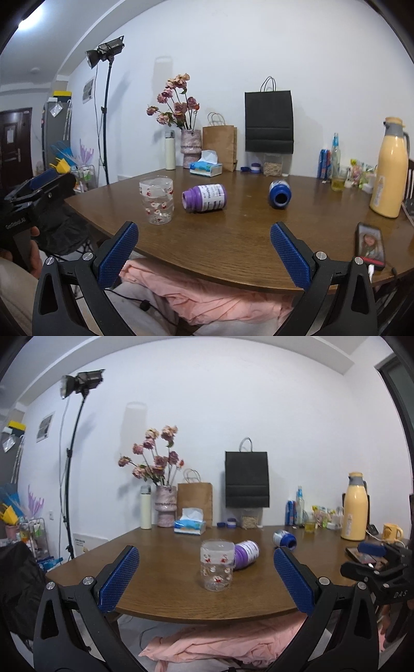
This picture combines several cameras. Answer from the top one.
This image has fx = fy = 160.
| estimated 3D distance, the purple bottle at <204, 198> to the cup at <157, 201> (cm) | 11.3 |
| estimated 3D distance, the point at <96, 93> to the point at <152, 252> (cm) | 213.2 |
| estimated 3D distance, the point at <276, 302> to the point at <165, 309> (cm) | 24.6 |
